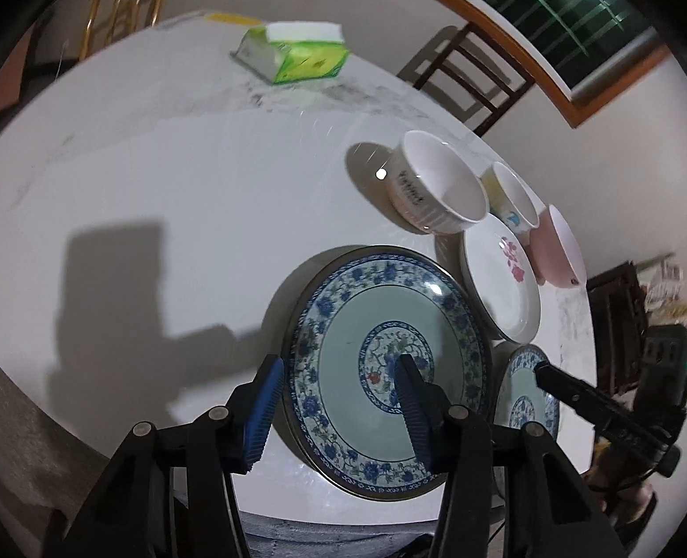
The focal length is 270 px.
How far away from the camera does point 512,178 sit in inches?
14.08

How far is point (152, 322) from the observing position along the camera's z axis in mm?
139

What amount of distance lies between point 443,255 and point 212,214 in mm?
229

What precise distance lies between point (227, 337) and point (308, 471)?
0.341 feet

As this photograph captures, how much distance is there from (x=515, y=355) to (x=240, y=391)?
285mm

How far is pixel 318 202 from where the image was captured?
0.230 meters

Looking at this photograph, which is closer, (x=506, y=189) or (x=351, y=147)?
(x=351, y=147)

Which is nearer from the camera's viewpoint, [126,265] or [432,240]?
[126,265]

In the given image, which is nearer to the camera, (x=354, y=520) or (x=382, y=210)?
(x=354, y=520)

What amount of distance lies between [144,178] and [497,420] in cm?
39.9

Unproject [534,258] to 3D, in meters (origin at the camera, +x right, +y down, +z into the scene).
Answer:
(0.315, -0.038, 0.366)

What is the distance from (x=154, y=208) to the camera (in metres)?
0.163

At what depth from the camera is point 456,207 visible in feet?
0.924

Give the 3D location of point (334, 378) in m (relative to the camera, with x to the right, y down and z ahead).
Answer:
(-0.006, 0.066, 0.172)

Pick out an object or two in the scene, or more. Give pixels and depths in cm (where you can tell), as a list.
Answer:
- round white table (164, 167): 17.7 cm
- green tissue pack (293, 52)

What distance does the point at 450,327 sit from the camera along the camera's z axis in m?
0.233

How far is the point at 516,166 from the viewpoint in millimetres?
1093

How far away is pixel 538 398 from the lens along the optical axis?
0.895 feet
